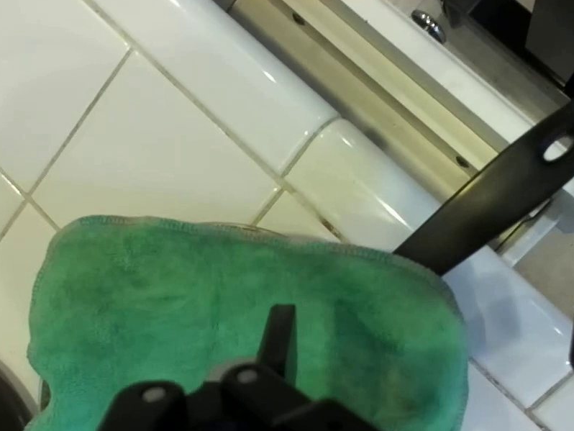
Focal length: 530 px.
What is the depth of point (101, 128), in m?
0.287
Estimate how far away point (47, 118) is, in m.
0.296
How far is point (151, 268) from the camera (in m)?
0.205
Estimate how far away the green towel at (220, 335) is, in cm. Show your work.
Physical size ≈ 15.9 cm
Edges: (35, 370), (451, 292)
Size in pixels = √((451 - 35)² + (370 - 292)²) = 423 px
Distance from the camera = focal length × physical size / size in pixels = 530 × 15.9 / 423 = 19.9 cm
